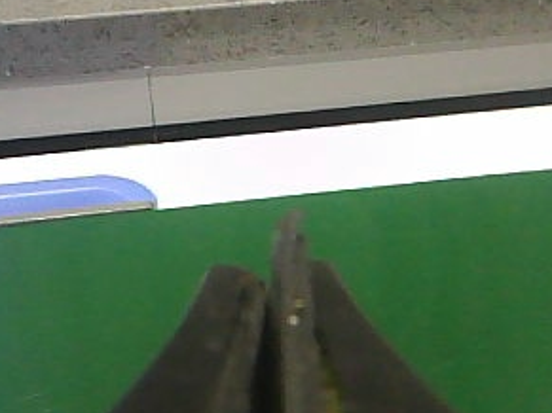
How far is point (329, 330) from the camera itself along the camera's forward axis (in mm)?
91

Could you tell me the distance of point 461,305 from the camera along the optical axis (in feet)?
1.209

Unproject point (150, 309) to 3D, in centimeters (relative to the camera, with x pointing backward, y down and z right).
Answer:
(-37.3, 4.0, -4.9)

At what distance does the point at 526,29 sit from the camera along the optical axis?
1.938 ft

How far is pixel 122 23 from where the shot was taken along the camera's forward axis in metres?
0.552

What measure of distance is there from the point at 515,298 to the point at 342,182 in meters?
0.201

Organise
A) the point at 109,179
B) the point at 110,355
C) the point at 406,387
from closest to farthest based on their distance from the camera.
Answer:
the point at 406,387 < the point at 110,355 < the point at 109,179

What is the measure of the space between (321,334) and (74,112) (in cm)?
52.1

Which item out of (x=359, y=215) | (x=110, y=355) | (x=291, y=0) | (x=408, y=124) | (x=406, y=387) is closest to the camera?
(x=406, y=387)

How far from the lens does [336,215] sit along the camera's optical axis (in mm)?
420

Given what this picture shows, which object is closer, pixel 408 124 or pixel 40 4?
pixel 40 4

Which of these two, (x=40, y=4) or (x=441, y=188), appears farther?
(x=40, y=4)

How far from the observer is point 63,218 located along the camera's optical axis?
422 millimetres

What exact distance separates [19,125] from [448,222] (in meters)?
0.302

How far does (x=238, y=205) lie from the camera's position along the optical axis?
43.0 cm

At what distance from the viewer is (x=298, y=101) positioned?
60.7 cm

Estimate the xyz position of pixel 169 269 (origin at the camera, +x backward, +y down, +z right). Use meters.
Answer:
(-0.393, 0.026, -0.044)

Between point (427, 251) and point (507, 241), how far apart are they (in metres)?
0.034

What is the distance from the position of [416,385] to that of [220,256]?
0.319 m

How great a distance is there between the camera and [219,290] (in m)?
0.102

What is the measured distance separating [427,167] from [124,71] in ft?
0.645

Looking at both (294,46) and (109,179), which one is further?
(294,46)

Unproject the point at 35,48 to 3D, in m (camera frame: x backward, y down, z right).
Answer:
(-0.553, -0.095, -0.145)
